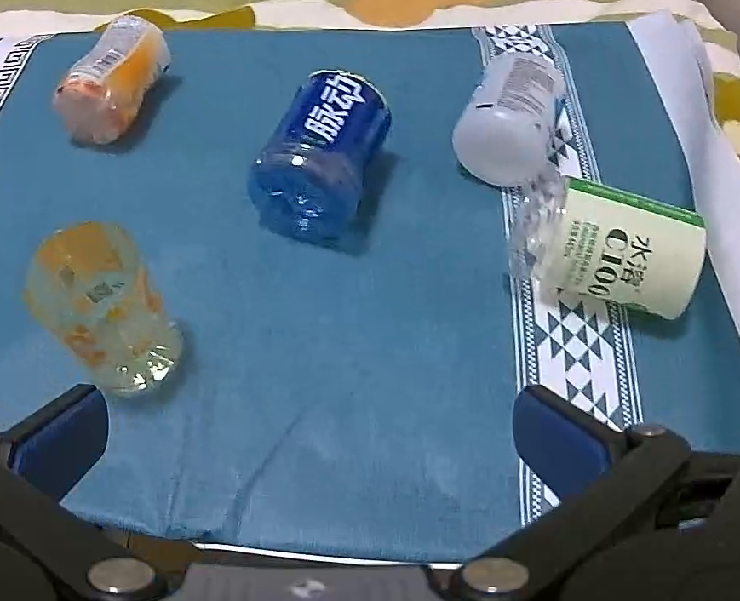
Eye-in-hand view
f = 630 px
Estimate the distance from the camera to the spot at pixel [346, 554]. Use cm.
Roughly 28.7 cm from the viewpoint.

The spot at pixel [610, 339] is how far from the camera in cm?
I'd estimate 34.8 cm.

Measure how far the spot at pixel [346, 554] and the spot at pixel [693, 144] are from each other. Use cm.
34.4 cm

What's the distance from my viewpoint to the spot at pixel [141, 168] in cm?
40.9 cm or so.

Which one is less deep in the scene, the spot at pixel [712, 207] or the spot at pixel [192, 195]?
The spot at pixel [712, 207] sits closer.

